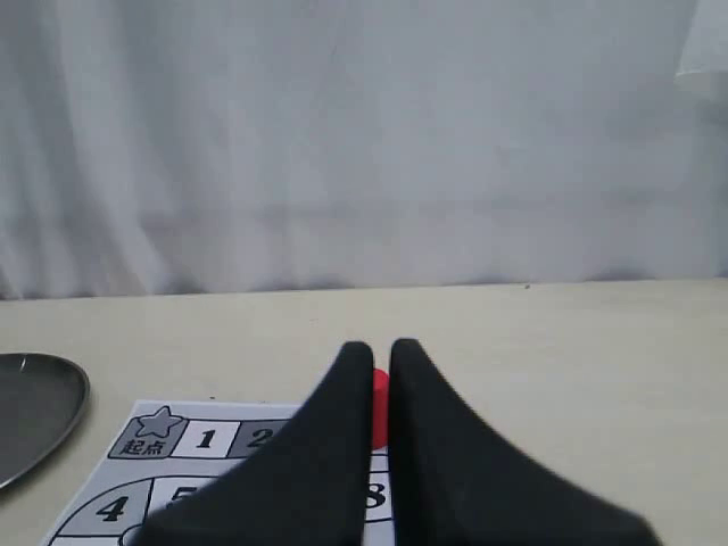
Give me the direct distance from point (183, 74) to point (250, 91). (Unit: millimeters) About 78 mm.
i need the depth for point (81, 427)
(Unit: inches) Point (81, 427) sits about 19.8 in away.
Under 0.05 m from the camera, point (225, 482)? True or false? False
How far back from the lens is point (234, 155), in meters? About 0.681 m from the camera.
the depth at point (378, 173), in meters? It's 0.681 m away.
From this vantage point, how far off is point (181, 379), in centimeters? Maybe 56.5 cm.
